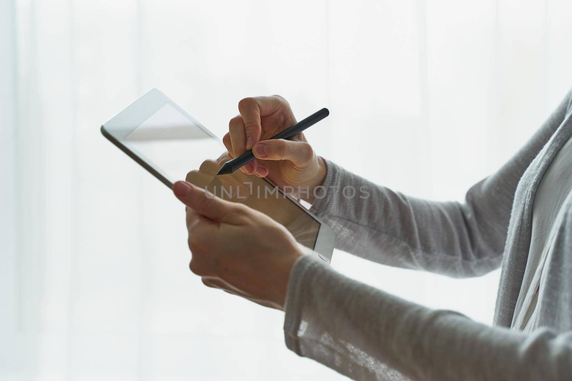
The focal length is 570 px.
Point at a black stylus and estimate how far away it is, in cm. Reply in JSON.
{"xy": [281, 135], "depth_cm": 60.5}
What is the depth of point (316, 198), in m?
0.613
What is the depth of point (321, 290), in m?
0.387
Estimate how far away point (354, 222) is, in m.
0.626
